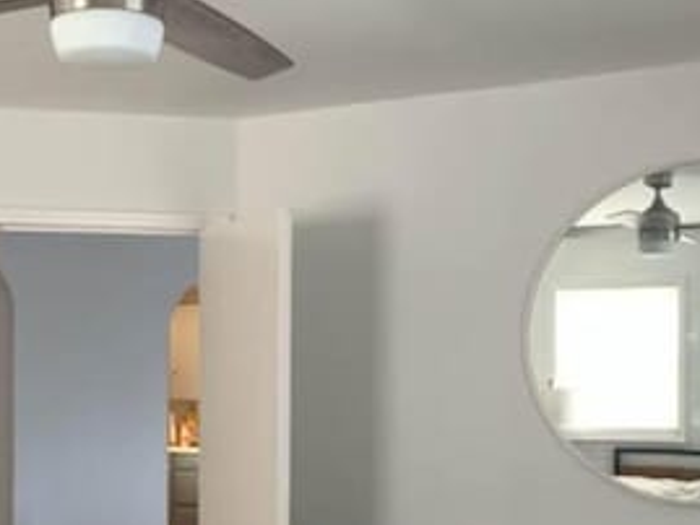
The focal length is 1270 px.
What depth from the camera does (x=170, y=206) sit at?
4.27 meters

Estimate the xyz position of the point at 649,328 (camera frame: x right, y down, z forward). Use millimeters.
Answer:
(874, 202, 3862)

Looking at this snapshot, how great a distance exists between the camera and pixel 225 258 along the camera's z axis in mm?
4090

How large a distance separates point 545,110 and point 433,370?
871 millimetres

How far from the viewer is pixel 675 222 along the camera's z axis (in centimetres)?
386

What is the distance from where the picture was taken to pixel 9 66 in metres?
3.61

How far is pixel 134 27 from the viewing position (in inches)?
80.4

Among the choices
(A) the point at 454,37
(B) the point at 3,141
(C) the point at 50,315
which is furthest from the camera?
(C) the point at 50,315

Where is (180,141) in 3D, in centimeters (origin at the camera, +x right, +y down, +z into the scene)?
(-57, -41, 432)

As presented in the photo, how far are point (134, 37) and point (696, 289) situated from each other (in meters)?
2.26

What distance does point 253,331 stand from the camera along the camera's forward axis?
151 inches

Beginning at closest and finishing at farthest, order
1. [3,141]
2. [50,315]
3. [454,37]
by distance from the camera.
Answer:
[454,37] → [3,141] → [50,315]

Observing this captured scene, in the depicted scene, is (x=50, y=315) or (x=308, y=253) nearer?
(x=308, y=253)

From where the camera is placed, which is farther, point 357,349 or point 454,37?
point 357,349

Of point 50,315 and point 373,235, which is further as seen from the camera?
point 50,315

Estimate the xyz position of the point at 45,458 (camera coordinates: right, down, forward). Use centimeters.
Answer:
(-136, 88, 554)

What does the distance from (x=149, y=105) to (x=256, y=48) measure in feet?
5.86

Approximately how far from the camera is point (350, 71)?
12.5 feet

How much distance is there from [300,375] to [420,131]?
2.95 ft

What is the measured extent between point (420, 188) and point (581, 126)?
537mm

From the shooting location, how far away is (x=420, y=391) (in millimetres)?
4125

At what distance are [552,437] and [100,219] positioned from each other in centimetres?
161

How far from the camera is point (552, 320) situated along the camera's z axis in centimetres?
397
